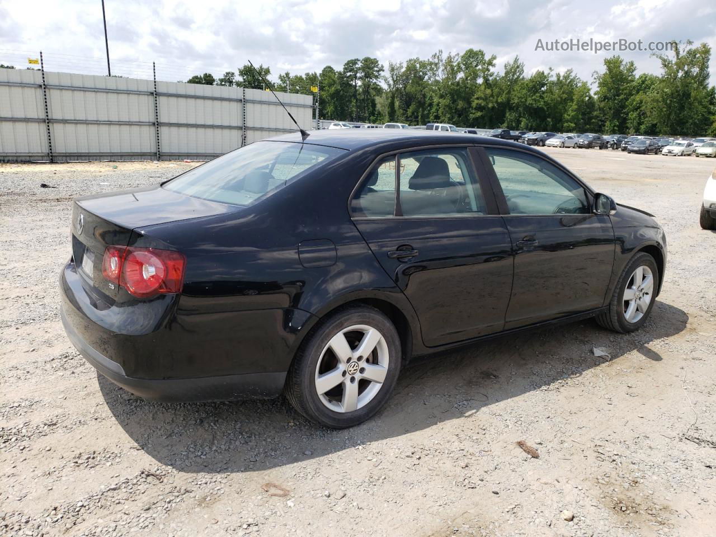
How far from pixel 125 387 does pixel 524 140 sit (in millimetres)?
61100

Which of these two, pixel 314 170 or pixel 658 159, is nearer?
pixel 314 170

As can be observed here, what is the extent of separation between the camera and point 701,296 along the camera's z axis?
6223mm

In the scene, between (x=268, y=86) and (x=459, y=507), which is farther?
(x=268, y=86)

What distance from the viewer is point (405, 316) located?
334 cm

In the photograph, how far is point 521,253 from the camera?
382 cm

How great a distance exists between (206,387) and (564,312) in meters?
2.73

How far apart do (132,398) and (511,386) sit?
2.46 metres

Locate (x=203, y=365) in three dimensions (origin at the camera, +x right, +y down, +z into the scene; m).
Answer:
(-0.75, 0.47, 2.76)

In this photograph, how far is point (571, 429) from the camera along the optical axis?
3.42 m

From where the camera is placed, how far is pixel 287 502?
8.71 feet

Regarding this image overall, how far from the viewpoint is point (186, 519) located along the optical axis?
2.50 metres

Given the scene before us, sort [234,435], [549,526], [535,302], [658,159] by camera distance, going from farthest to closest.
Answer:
[658,159]
[535,302]
[234,435]
[549,526]

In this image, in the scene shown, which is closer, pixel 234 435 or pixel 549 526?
pixel 549 526

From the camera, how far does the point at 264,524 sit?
2498mm

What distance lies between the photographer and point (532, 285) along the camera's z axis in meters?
3.93

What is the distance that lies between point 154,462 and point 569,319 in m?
3.09

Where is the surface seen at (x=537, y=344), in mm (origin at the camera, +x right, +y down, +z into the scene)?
(1465, 619, 4680)

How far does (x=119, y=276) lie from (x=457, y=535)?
77.1 inches

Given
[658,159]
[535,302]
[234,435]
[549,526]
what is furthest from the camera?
[658,159]

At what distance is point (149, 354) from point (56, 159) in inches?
770

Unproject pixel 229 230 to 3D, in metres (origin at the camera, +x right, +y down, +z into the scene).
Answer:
(-0.63, -0.19, 2.81)

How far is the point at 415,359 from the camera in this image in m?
3.59
